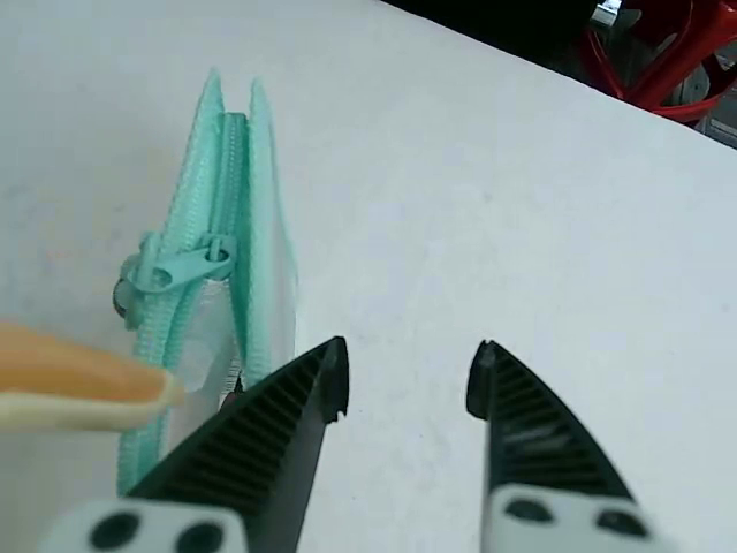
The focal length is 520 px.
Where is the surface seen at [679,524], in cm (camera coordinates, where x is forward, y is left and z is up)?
(32.7, -20.0, -16.1)

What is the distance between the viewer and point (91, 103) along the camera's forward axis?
332mm

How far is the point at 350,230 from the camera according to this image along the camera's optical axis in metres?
0.336

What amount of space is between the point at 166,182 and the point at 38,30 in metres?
0.133

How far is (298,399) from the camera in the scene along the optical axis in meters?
0.112

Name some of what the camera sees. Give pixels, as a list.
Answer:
- pouch (259, 219)

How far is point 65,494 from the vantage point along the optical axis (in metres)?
0.282

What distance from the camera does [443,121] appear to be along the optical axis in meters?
0.361

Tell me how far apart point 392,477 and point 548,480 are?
24.0cm

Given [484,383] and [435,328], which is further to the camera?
[435,328]

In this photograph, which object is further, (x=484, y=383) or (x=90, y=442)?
(x=90, y=442)

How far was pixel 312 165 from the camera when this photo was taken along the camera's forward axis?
0.342 meters

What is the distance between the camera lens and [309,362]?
0.125m

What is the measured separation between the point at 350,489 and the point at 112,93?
0.936ft

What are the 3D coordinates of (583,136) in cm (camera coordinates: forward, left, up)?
(37.5, -15.8, 9.4)

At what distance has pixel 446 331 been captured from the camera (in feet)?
1.083

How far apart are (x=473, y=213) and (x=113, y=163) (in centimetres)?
23.2
